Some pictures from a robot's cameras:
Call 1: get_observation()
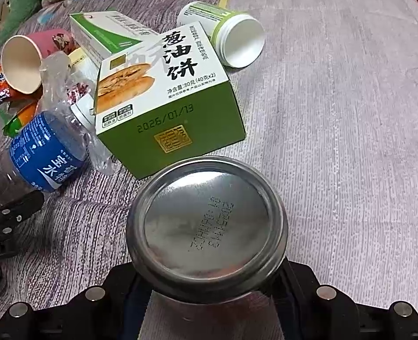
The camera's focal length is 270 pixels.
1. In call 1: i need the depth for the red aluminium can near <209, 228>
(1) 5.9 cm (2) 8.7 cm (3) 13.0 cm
2
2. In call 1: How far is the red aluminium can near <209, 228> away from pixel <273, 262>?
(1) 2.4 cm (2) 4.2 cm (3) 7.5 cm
1
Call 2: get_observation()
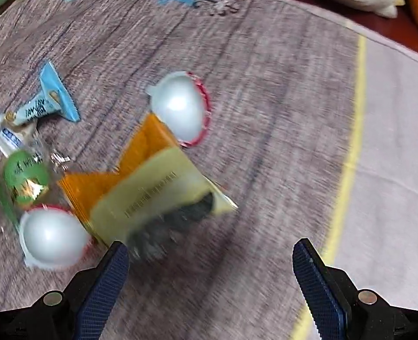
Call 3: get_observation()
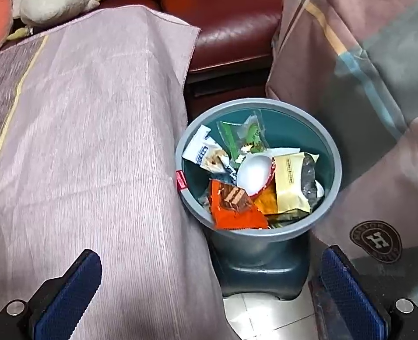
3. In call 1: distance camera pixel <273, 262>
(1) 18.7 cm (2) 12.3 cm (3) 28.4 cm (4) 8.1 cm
4
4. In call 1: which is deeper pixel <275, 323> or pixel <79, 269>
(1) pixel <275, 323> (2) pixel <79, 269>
2
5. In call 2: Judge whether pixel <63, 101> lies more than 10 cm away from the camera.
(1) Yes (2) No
1
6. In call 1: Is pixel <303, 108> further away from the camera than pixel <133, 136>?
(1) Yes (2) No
1
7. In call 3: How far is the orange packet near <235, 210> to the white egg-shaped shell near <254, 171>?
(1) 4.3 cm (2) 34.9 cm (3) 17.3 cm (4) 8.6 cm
4
